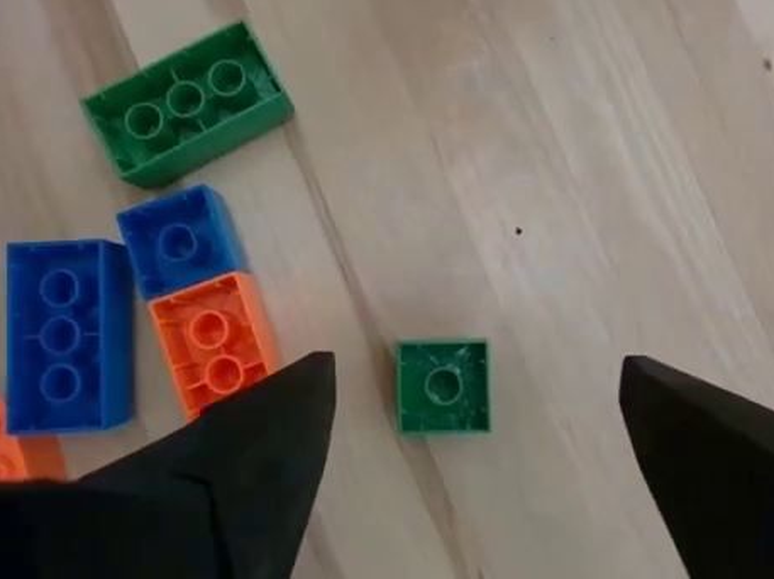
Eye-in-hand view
<question>If the long green block located at column 188, row 102 and the small green block located at column 442, row 386 exchange spots in this image, where does the long green block located at column 188, row 102 sit relative to the small green block located at column 442, row 386, left or right?</question>
<answer>right</answer>
<question>If the long green block located at column 188, row 102 were exchanged with the small green block located at column 442, row 386, would the long green block located at column 188, row 102 have to travel leftward in the camera's view?</question>
<answer>no</answer>
